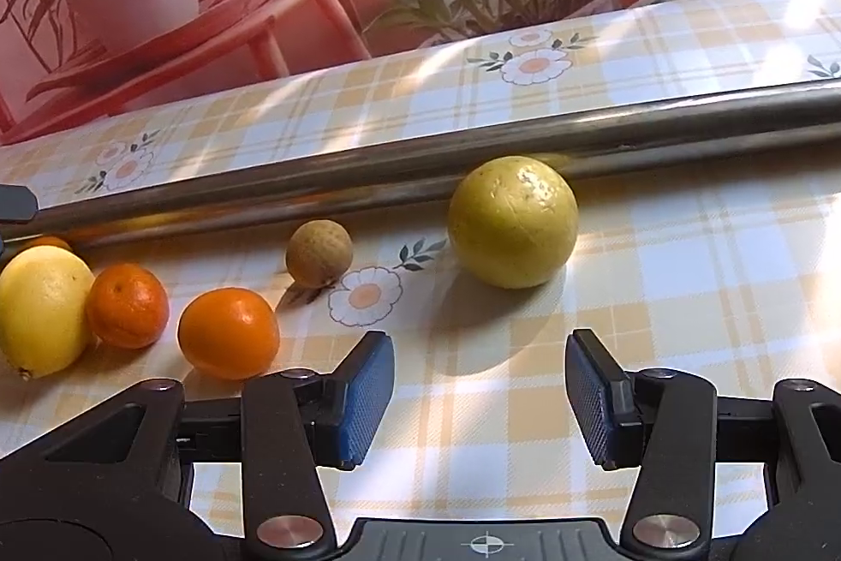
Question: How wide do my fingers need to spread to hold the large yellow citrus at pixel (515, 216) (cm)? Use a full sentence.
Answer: The real-world width of the large yellow citrus at pixel (515, 216) is close to 4.5 cm.

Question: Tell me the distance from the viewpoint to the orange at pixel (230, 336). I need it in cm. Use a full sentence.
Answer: Relative to the camera, the orange at pixel (230, 336) sits at a depth of 21.6 cm.

